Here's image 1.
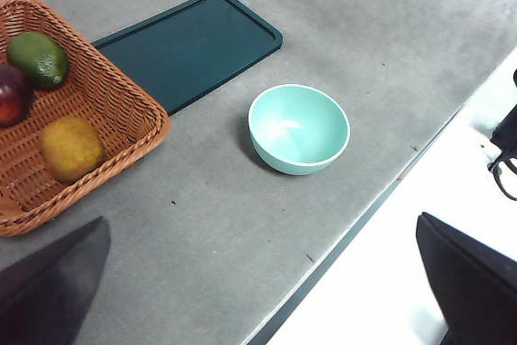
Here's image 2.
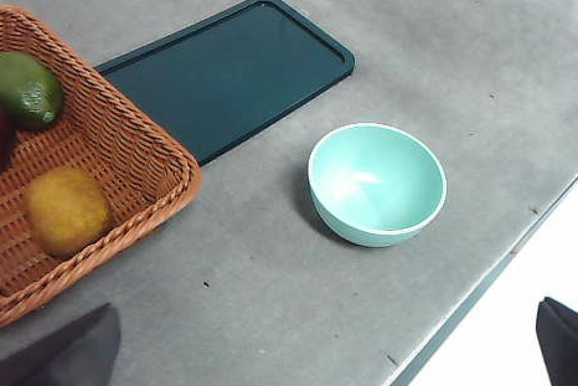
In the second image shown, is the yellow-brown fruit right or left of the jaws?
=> left
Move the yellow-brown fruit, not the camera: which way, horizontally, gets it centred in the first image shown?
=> right
